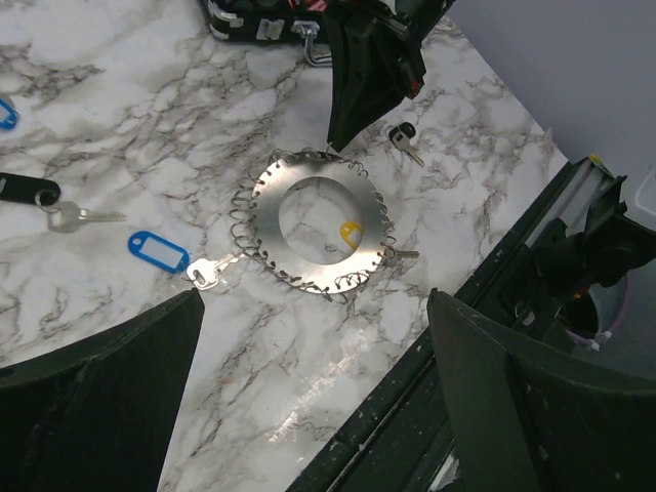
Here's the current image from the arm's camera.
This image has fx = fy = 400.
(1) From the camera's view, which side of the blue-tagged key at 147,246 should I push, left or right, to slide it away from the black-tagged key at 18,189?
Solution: Left.
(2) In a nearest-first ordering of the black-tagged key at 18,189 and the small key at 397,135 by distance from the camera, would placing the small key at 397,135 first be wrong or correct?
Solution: Wrong.
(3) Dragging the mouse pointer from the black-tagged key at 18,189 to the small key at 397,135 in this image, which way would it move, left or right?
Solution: Right.
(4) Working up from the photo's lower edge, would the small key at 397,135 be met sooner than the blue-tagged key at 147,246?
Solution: No.
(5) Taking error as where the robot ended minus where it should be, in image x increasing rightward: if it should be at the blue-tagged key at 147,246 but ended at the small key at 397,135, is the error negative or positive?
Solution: Positive.
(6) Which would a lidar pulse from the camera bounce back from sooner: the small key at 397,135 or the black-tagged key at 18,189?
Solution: The black-tagged key.
